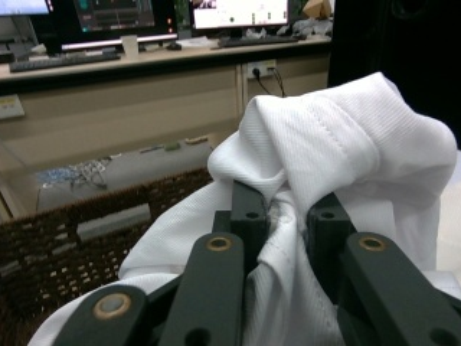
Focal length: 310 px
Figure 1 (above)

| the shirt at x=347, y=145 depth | 90mm. |
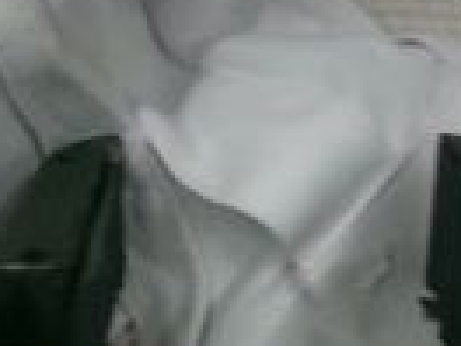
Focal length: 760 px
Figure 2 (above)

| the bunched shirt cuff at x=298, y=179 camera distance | 95mm. |
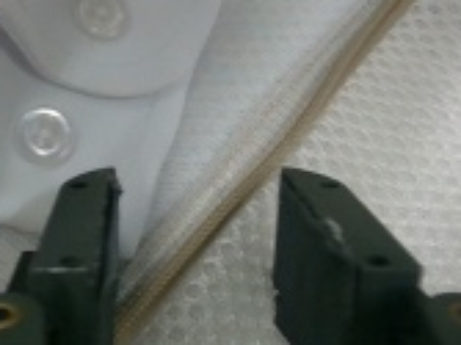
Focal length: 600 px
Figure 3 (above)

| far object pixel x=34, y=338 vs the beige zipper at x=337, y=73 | The beige zipper at x=337, y=73. |
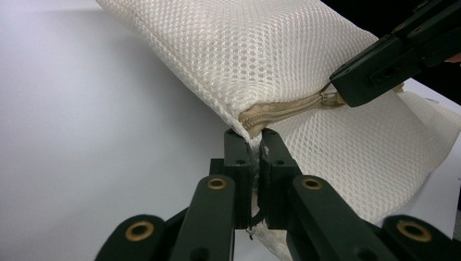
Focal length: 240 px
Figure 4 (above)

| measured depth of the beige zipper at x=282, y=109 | 136mm. |
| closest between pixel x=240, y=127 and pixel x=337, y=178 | Pixel x=240, y=127. |
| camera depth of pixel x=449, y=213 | 239mm. |
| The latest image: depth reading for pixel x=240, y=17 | 153mm. |
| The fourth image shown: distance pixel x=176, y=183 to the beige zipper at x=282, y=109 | 92mm. |
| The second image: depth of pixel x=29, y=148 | 98mm. |
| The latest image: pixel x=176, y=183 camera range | 170mm. |
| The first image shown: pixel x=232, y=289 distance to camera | 56mm. |
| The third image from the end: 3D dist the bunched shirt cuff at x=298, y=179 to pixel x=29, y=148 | 35mm. |
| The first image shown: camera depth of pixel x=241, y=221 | 79mm. |
